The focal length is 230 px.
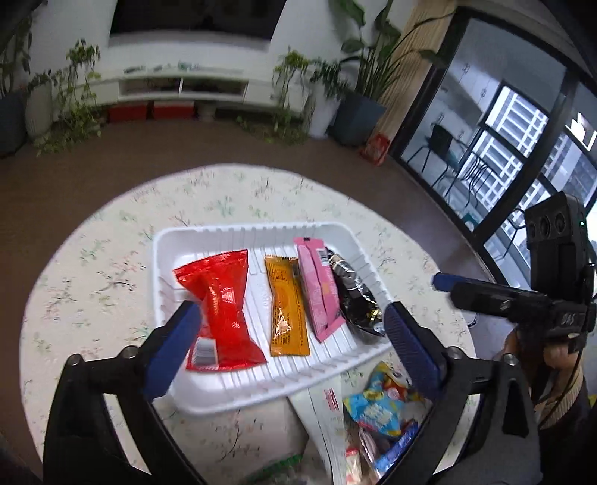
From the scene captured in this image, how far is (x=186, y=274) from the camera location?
19.1 cm

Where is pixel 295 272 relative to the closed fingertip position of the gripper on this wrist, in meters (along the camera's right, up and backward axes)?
(0.005, -0.006, -0.152)

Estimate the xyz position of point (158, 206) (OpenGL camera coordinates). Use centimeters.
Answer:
(-19.3, 4.7, -29.4)

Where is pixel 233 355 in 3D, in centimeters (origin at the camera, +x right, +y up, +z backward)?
(-4.9, -9.9, -17.5)

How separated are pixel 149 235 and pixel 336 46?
88.30 inches

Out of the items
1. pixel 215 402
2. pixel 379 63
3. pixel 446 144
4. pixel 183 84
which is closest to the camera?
pixel 215 402

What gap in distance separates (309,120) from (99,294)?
202.4cm

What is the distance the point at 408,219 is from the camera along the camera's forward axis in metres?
1.573

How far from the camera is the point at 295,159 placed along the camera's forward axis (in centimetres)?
155.2

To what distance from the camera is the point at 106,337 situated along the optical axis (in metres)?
0.159

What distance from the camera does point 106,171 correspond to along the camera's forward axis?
0.920 metres

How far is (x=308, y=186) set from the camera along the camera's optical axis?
1.451 ft

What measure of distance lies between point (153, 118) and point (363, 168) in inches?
71.52

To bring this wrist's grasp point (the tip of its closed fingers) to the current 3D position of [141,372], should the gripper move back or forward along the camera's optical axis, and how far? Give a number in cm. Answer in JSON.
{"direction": "back", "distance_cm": 7.4}

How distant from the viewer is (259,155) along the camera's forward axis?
144.0 cm

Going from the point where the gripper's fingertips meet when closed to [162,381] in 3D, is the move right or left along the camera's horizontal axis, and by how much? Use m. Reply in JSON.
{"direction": "left", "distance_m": 0.048}

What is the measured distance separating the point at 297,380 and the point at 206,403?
0.276ft

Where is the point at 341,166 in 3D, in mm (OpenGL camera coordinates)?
(393, 571, -1734)

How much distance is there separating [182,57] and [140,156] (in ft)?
3.185

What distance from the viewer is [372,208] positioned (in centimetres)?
147.4

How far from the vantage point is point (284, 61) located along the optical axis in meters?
1.463

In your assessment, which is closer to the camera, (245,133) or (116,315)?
(116,315)

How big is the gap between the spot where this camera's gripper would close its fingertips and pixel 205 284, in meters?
0.095

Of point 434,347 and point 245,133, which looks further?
point 245,133

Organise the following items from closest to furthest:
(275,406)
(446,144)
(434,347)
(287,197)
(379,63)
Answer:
(434,347), (275,406), (287,197), (379,63), (446,144)

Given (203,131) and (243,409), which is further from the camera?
(203,131)

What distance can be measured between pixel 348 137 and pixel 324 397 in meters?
2.183
